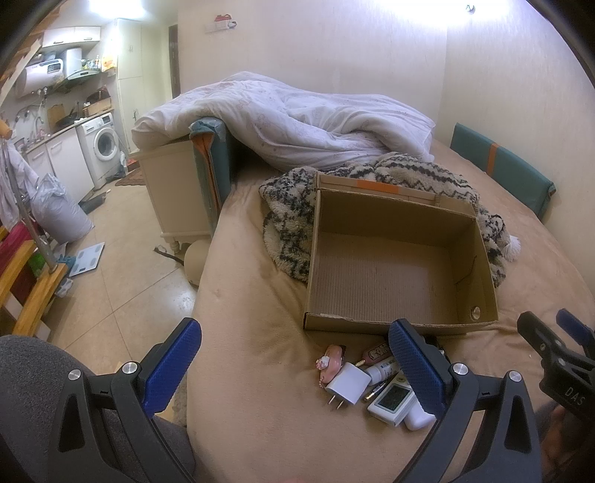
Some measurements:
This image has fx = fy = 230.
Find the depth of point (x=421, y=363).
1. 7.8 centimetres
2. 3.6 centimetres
1
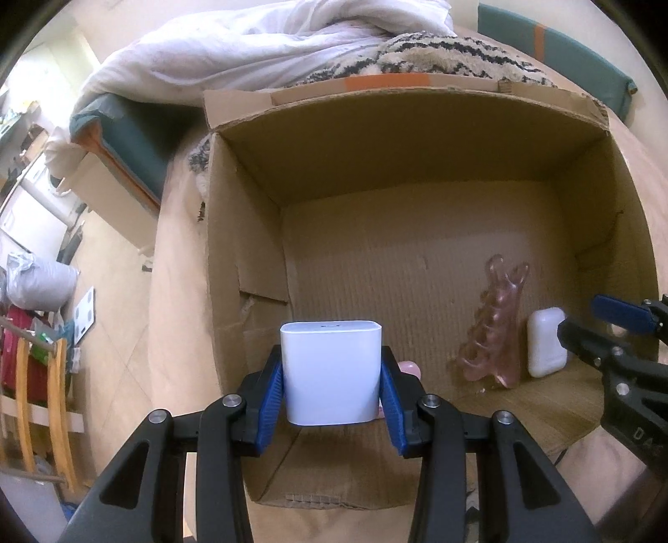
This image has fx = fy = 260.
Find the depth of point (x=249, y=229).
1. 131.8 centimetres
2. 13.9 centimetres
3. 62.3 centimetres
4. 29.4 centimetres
2
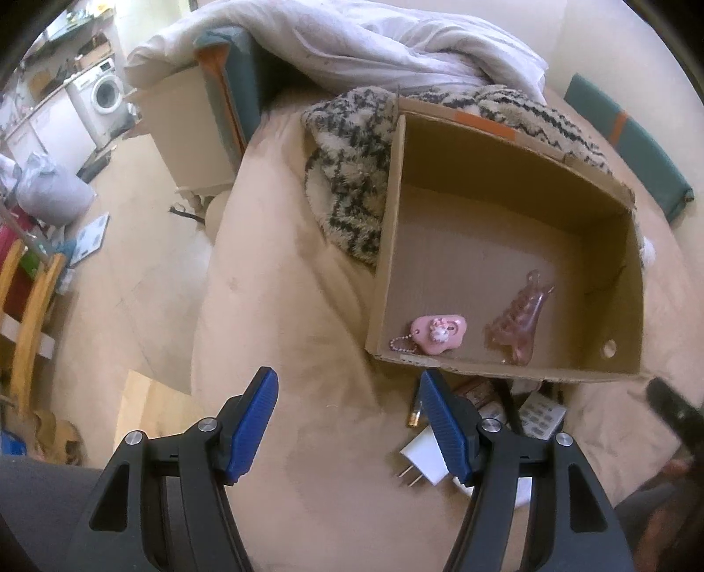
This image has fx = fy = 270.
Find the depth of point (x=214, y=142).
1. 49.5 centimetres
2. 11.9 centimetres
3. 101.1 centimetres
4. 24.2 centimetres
1
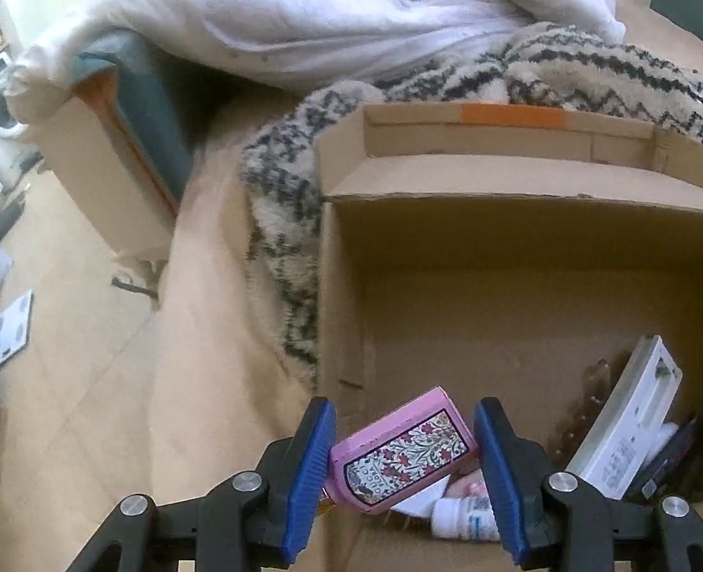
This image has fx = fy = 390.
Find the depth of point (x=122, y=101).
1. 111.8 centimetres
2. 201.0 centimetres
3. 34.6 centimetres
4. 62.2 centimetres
3
